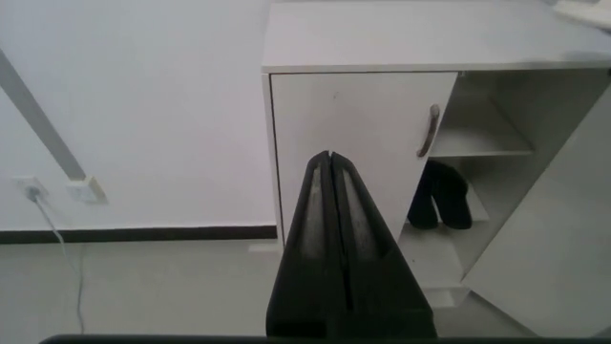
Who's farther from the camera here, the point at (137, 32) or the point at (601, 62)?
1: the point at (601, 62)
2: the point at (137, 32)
2: the point at (137, 32)
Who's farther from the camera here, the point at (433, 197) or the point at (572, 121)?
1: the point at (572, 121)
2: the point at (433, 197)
2: the point at (433, 197)
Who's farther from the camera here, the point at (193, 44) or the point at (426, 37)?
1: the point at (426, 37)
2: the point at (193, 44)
2: the point at (193, 44)
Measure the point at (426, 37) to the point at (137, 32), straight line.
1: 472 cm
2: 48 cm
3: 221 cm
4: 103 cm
2: 48 cm
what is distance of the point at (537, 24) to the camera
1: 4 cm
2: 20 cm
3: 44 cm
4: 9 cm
3: 44 cm
